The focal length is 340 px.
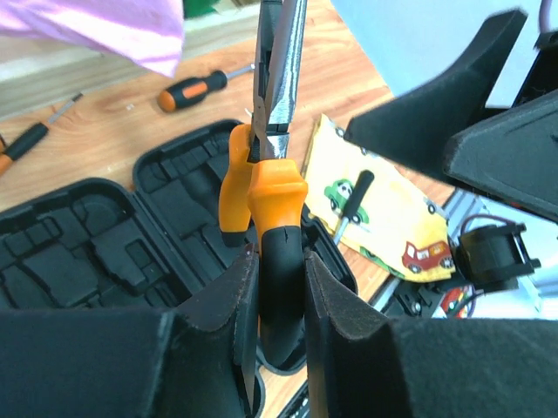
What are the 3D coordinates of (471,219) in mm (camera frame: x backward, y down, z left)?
(-675, 16, -373)

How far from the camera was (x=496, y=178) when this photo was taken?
0.104 m

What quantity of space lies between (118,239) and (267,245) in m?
0.215

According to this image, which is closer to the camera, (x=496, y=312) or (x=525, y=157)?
(x=525, y=157)

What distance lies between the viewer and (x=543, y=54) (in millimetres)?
171

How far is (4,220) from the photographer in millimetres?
245

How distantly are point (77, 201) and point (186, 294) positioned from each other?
4.93 inches

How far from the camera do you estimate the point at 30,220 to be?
0.268 metres

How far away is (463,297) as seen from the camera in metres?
0.559

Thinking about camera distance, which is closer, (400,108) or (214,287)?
(214,287)

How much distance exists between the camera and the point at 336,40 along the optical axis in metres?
0.659

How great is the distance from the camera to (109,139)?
1.120 feet

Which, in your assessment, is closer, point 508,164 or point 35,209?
point 508,164

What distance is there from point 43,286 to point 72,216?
0.066 m

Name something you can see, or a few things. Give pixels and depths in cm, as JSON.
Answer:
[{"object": "pliers", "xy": [272, 112], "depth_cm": 11.7}, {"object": "black-handled screwdriver", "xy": [353, 193], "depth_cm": 49.7}]

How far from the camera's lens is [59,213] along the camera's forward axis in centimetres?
28.5

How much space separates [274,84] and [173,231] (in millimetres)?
229

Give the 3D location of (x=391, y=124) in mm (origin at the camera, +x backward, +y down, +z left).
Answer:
(-176, -46, -55)
